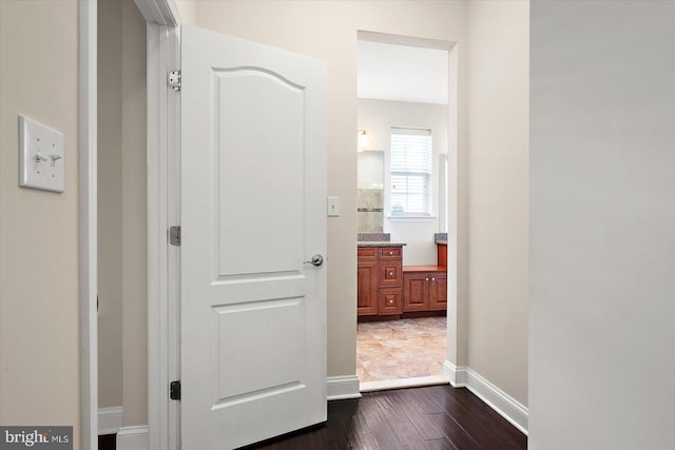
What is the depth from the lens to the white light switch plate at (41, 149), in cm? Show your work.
Opposite edges: (39, 122), (39, 190)
Real span parallel to the image plane ≈ 11.8 cm
Apparent span = 190 − 122 = 68 px
Focal length ≈ 370 px
Distance = focal length × real span / apparent span = 370 × 11.8 / 68 = 64.2 cm
